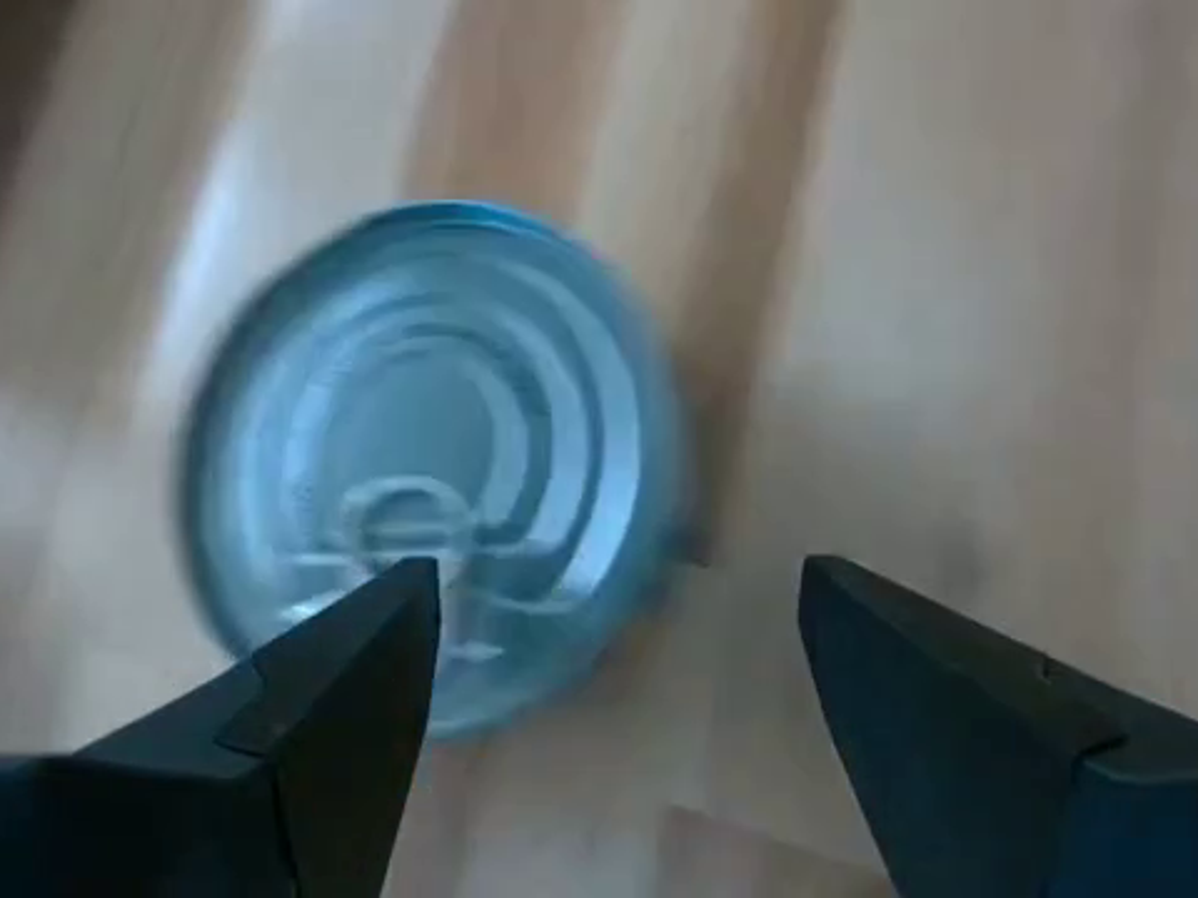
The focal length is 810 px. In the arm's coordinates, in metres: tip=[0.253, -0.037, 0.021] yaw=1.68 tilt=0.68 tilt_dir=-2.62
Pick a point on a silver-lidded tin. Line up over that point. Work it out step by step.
Silver-lidded tin: pixel (430, 535)
Spot straight below the gripper: (641, 601)
Offset right in the image ≈ -0.031 m
Offset up in the image ≈ 0.010 m
Image right, in the arm's axes = (cos(yaw), sin(yaw)) = (cos(1.68), sin(1.68)) = (-0.109, 0.994)
Image up, in the arm's axes = (-sin(yaw), cos(yaw)) = (-0.994, -0.109)
Move = offset right × image right + offset up × image up = -0.031 × (-0.109, 0.994) + 0.010 × (-0.994, -0.109) = (-0.007, -0.032) m
Goal = tip + move = (0.253, -0.037) + (-0.007, -0.032) = (0.246, -0.069) m
Distance to move = √((-0.007)² + (-0.032)²) = 0.033 m
Lined up already (within 0.02 m)? 0.033 ≥ 0.02, so no
